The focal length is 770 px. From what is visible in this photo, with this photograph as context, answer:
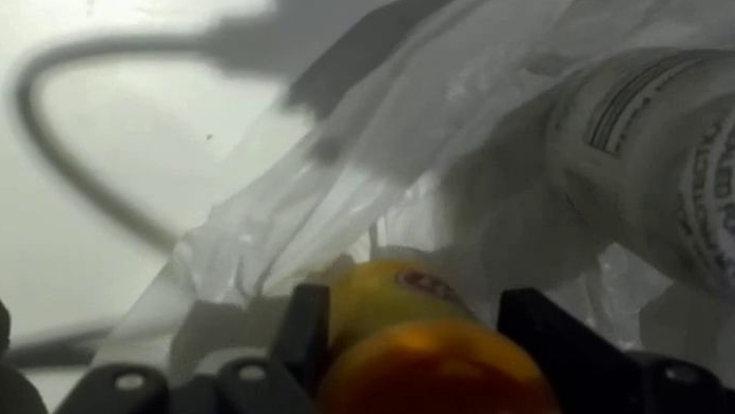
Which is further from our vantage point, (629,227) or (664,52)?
(664,52)

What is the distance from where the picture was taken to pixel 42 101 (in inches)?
7.64

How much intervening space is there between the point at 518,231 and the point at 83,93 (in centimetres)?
11.8

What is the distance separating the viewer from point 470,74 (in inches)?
7.30

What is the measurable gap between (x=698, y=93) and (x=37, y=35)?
15.1cm

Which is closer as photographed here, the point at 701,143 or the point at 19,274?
the point at 701,143

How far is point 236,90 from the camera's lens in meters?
0.199

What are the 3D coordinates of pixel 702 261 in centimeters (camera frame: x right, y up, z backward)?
(5.3, -0.9, -13.2)

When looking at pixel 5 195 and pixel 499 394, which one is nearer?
pixel 499 394

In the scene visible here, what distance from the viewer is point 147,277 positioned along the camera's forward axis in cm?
20.8

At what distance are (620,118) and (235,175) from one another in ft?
0.313

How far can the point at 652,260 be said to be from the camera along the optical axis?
155 mm

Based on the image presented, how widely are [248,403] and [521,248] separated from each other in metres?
0.109

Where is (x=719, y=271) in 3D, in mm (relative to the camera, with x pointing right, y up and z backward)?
(55, -10, -129)

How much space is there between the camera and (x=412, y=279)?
0.574 ft

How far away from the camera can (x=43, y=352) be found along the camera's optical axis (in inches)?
8.28

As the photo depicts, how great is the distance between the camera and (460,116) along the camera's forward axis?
190mm

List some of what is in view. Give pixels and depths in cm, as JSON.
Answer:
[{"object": "amber-lidded Play-Doh tub", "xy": [441, 409], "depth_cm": 13.3}]
